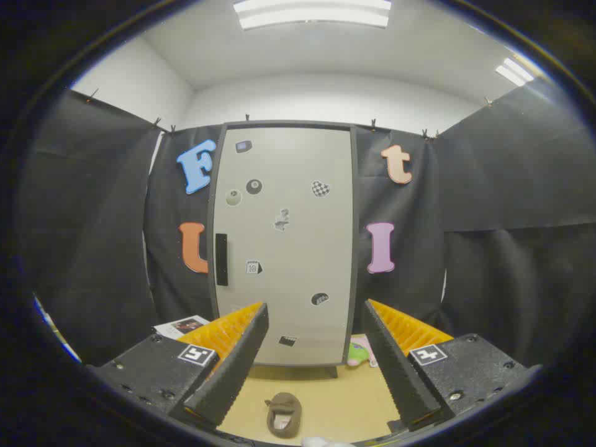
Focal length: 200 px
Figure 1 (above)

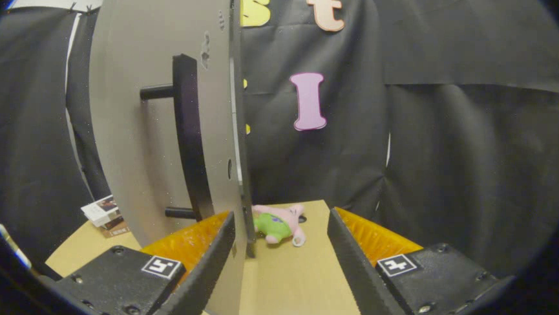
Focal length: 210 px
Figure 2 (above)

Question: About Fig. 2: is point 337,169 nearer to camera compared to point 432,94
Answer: no

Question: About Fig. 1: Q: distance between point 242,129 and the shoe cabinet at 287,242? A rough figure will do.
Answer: 418 millimeters

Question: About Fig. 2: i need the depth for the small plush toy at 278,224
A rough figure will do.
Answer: 664 millimeters

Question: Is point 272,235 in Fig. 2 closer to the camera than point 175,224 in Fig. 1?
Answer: yes

